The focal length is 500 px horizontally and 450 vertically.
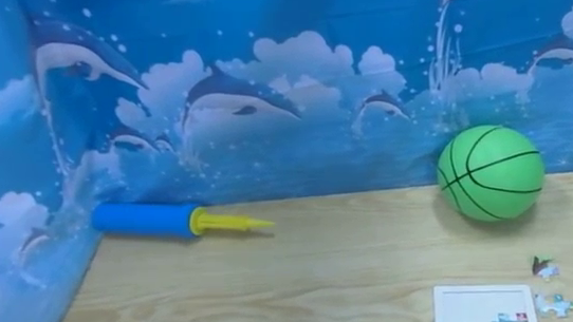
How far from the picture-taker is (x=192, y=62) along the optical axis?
642 mm

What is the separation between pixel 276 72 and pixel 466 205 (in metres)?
0.294

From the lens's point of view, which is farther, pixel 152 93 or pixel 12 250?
pixel 152 93

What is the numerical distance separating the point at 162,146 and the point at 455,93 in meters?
0.406

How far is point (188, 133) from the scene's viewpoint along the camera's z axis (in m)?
0.696

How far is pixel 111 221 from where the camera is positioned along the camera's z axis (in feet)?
2.593

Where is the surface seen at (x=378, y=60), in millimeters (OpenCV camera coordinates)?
(111, -134, 600)

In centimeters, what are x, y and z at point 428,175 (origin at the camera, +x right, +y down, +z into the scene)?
(20.7, 2.4, 71.2)

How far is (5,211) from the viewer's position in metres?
0.606

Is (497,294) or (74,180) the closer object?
(497,294)

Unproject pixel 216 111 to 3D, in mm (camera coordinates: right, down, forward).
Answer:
(-87, -70, 668)

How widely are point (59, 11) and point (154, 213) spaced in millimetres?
326

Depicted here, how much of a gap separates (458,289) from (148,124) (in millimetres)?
471

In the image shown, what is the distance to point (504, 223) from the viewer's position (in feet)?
2.026

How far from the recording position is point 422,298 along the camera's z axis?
0.567m

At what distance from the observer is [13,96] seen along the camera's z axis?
0.581 meters

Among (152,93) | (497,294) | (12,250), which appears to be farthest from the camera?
(152,93)

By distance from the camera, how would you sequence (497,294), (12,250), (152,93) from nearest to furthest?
1. (497,294)
2. (12,250)
3. (152,93)

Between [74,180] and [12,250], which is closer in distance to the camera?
[12,250]

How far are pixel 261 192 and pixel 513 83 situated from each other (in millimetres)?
393

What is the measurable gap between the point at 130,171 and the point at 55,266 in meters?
0.177

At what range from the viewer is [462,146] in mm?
583

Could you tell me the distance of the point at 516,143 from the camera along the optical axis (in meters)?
0.571
